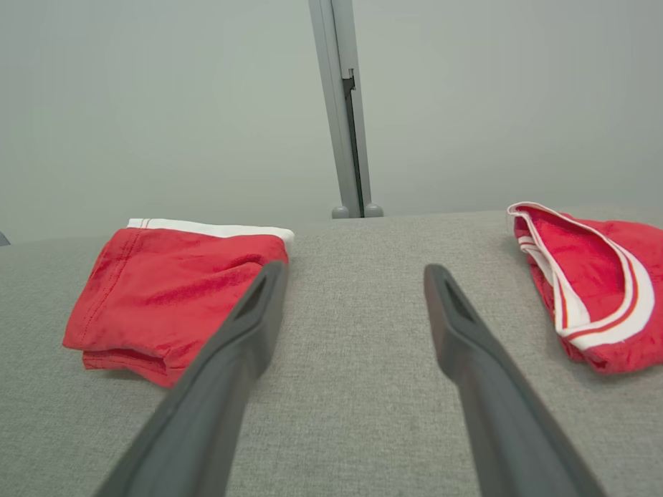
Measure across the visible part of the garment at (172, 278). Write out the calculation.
Real span ≈ 15.1 cm
Edges: (89, 368), (221, 226)
Apparent span = sqrt((221 - 89)^2 + (368 - 226)^2) = 194 px
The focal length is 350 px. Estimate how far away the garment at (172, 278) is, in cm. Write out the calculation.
Depth = focal length * real span / apparent span = 350 * 15.1 / 194 = 27.2 cm
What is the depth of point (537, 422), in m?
0.062
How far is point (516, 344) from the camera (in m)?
0.244
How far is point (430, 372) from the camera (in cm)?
23.3
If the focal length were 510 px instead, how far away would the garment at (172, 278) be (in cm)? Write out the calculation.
Depth = focal length * real span / apparent span = 510 * 15.1 / 194 = 39.7 cm
